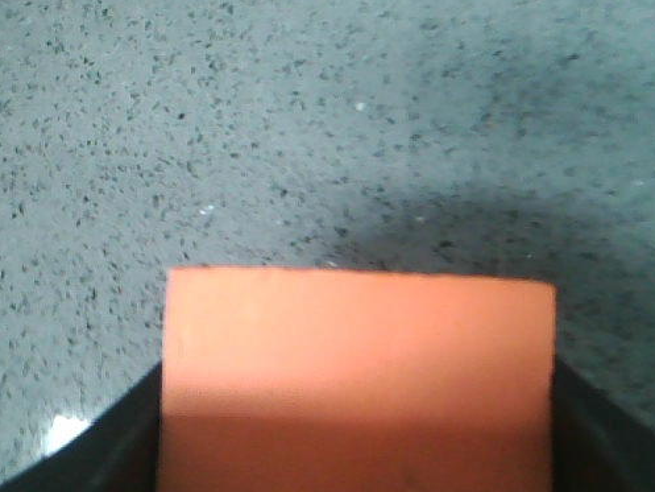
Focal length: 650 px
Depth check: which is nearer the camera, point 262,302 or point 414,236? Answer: Point 262,302.
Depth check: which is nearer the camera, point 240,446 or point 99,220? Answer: Point 240,446.
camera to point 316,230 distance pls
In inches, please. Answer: 8 inches.
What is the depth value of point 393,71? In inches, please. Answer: 8 inches.
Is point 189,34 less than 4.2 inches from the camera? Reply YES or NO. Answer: NO.
